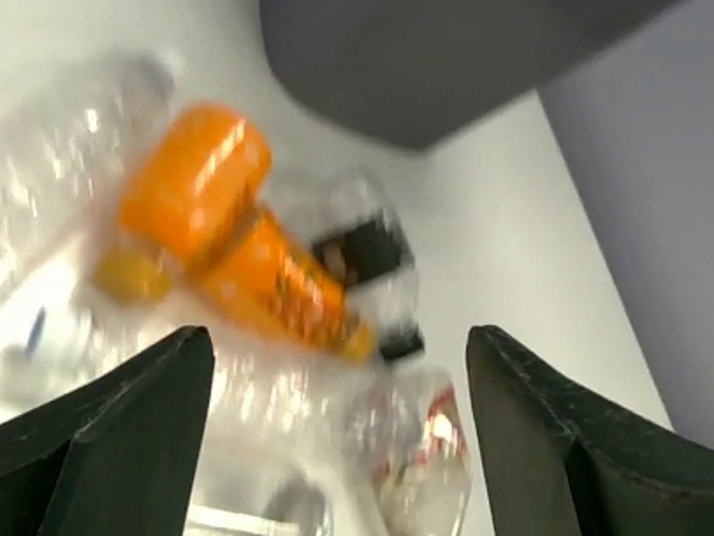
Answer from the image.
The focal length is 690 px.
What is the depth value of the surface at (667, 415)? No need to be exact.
31 inches
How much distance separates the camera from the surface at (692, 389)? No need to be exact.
30 inches
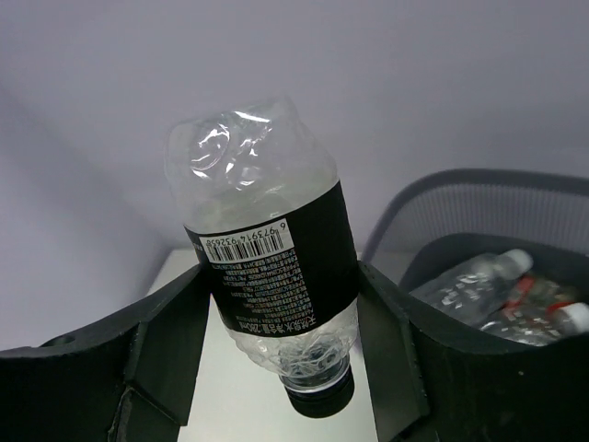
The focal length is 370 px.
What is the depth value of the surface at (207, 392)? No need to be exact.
27 inches
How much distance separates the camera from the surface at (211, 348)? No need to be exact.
29 inches
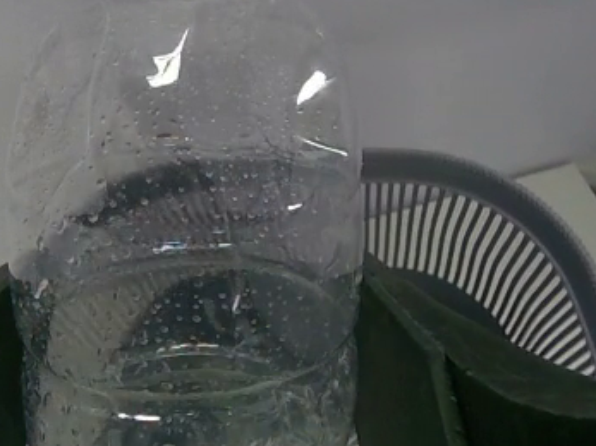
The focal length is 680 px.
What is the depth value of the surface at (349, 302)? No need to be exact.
5 inches
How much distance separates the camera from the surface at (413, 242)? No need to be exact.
14 inches
